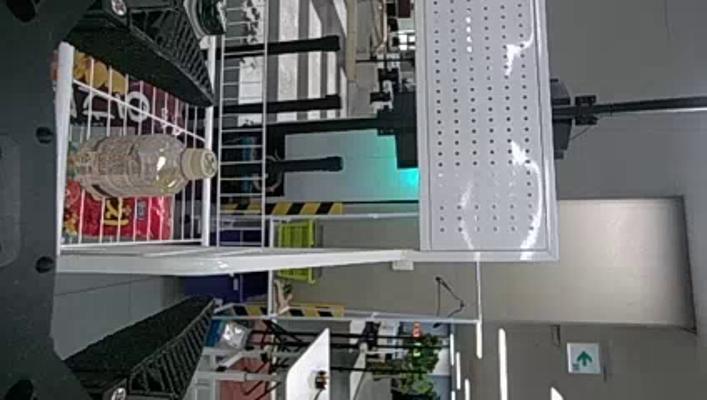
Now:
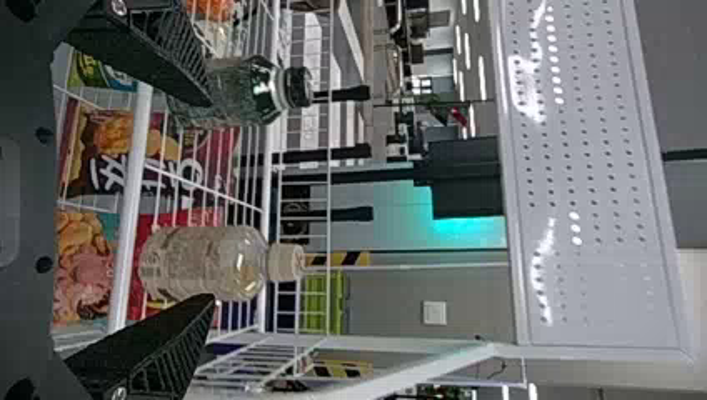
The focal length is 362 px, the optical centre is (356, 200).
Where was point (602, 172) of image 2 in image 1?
[501, 103]
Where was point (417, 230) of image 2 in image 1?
[386, 181]
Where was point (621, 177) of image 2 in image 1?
[515, 108]
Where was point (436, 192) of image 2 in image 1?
[399, 141]
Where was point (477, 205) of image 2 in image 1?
hidden
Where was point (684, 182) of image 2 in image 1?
[645, 138]
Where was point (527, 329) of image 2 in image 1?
[429, 237]
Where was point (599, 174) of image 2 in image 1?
[498, 105]
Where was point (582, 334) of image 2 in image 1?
[473, 240]
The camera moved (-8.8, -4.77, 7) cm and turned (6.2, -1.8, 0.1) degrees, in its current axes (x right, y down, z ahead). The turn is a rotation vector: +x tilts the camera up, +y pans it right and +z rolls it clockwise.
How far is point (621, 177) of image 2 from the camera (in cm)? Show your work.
In image 1: (515, 108)
Lens distortion: small
With the camera's turn undone = (515, 108) rotated by (-6.2, 1.8, -0.1) degrees = (525, 147)
Parallax in x = 525 - 621 = -96 px
Pixels from centre = 525 - 356 = 169 px
Depth = (focal length * move right - pixels from centre * move ahead) / parallax = (362 * (-8.8) - 169 * 7) / (-96) = (-3185.6 - 1183) / (-96) = -4368.6 / (-96) = 45.5 cm
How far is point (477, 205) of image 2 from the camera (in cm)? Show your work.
In image 1: hidden, so can't triangulate
Depth ≈ 140.1 cm
